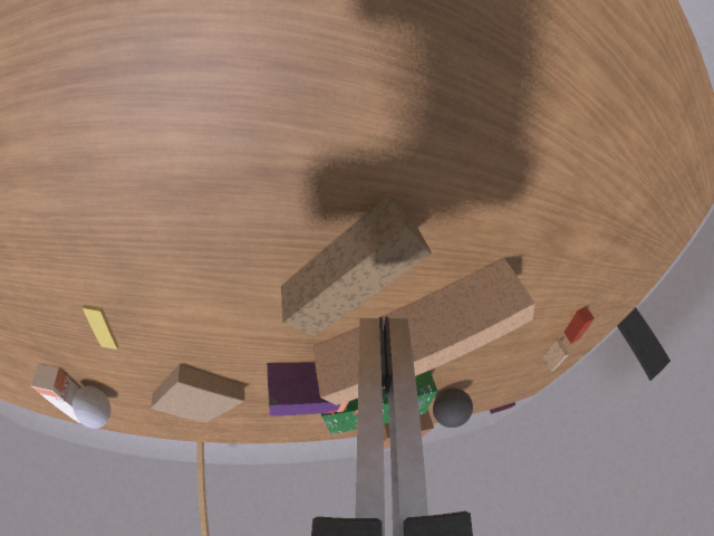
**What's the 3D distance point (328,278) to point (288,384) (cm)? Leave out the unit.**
15

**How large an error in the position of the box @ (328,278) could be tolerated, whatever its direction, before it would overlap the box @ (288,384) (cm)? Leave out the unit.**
10

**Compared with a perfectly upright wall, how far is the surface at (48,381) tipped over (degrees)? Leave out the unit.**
1

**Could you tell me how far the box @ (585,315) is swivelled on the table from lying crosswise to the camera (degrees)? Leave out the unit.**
77

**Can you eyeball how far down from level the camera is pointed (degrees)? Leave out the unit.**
44

